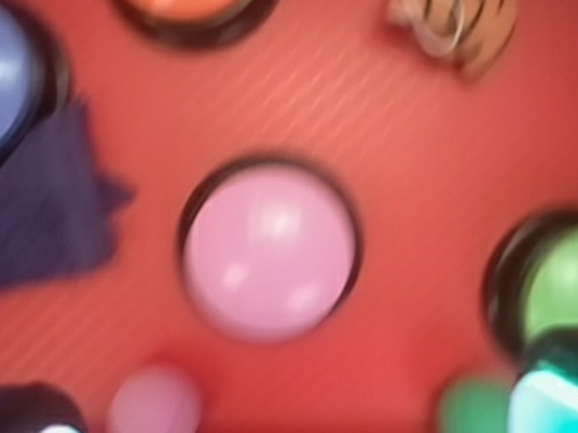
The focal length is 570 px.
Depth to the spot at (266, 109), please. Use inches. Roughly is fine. It's roughly 11 in from the lens.
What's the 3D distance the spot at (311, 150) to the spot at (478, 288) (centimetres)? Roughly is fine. Roughly 11 cm.
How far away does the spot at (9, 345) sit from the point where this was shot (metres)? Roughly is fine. I'd say 0.28 m.
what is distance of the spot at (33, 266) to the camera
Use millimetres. Its depth is about 264 mm.
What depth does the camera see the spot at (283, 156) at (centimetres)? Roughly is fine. About 27 cm from the camera.
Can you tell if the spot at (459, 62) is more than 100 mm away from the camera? yes
